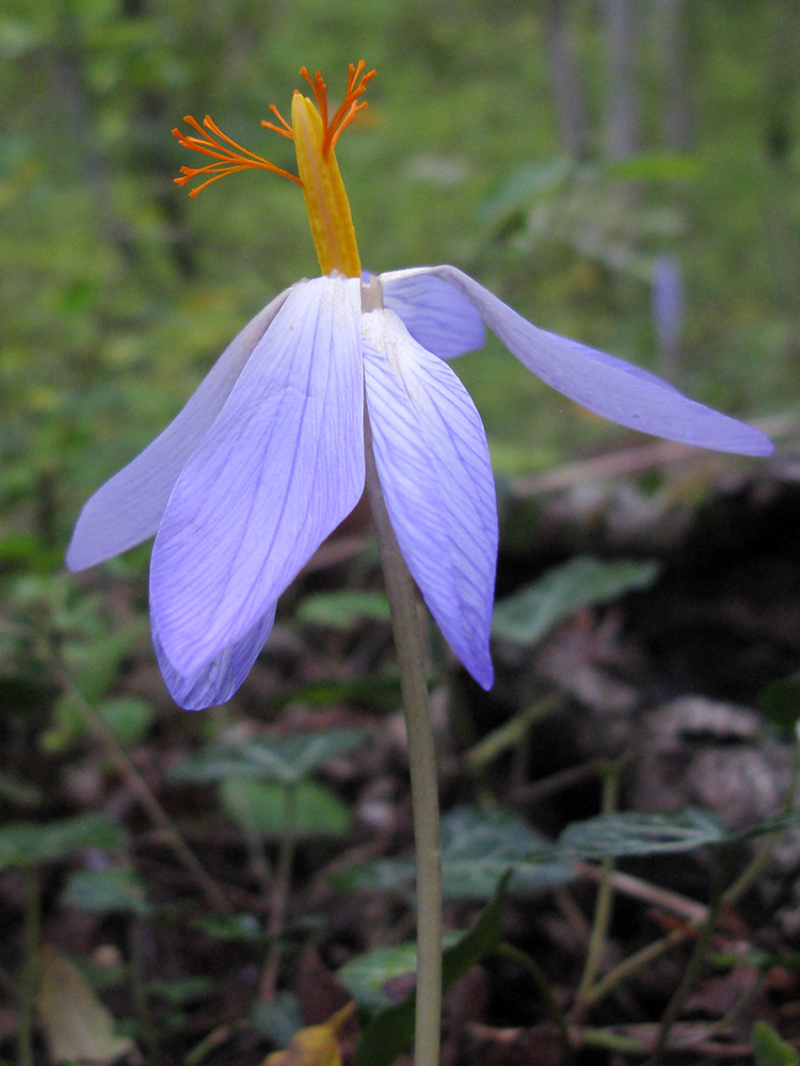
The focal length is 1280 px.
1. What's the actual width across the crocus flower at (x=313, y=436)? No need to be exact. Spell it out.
Seven centimetres.
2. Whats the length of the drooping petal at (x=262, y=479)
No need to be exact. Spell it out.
Four centimetres.
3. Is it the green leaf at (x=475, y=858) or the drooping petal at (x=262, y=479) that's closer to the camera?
The drooping petal.
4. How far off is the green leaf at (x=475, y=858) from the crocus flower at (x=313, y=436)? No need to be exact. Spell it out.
Nine centimetres.
